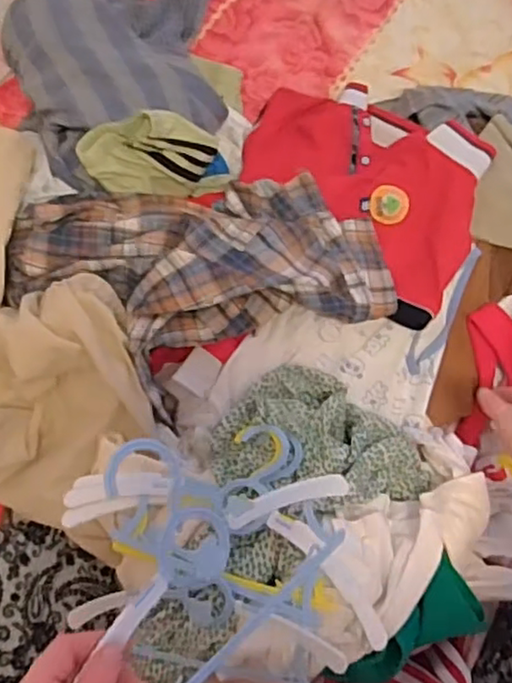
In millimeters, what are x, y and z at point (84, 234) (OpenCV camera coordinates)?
(-187, -117, 739)

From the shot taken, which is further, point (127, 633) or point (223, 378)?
point (223, 378)

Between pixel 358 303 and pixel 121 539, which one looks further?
pixel 358 303

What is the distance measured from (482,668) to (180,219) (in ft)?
1.878

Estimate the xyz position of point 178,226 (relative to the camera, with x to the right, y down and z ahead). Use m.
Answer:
(-0.085, -0.128, 0.742)

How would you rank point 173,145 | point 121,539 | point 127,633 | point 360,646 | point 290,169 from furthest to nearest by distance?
point 290,169
point 173,145
point 121,539
point 360,646
point 127,633

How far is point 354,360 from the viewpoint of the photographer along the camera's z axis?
78.0 centimetres

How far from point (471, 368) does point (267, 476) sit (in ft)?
0.949

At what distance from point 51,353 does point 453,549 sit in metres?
0.452

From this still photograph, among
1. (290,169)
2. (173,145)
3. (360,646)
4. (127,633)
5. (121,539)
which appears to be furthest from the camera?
(290,169)

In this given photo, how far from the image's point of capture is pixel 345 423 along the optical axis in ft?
2.462

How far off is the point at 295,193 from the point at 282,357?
19.8 centimetres

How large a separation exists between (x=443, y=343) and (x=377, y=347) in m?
0.080

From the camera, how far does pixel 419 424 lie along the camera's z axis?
2.532ft

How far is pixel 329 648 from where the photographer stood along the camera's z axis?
574mm

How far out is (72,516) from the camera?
0.674 metres

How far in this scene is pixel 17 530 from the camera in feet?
2.529

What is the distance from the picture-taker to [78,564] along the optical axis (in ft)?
2.496

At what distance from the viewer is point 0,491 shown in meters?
0.787

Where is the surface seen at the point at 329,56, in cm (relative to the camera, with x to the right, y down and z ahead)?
(9.9, -38.1, 87.6)

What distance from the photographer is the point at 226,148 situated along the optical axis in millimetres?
843

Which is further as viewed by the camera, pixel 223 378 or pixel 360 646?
pixel 223 378

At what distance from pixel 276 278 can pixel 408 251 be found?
0.179 meters
